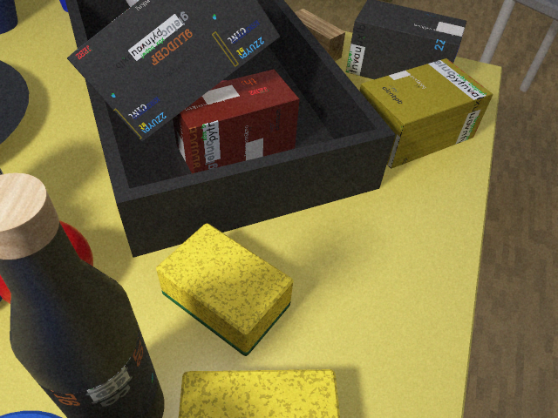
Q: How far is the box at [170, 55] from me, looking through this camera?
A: 44.3cm
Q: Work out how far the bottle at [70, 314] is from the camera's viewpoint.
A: 22.2cm
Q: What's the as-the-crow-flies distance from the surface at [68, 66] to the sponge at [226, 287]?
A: 42.5cm
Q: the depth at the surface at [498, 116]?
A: 159.7cm
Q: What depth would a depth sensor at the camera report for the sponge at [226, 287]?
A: 38.4cm
